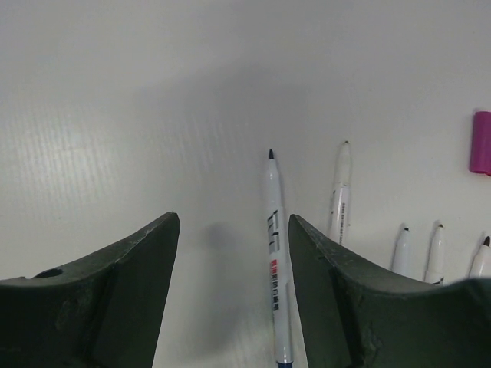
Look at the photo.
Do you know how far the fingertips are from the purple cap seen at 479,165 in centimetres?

around 16.5 centimetres

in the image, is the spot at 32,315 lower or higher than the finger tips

lower

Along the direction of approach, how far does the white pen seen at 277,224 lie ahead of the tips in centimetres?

around 2.0 centimetres

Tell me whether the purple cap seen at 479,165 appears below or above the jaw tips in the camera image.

above

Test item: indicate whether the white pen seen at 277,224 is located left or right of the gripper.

right

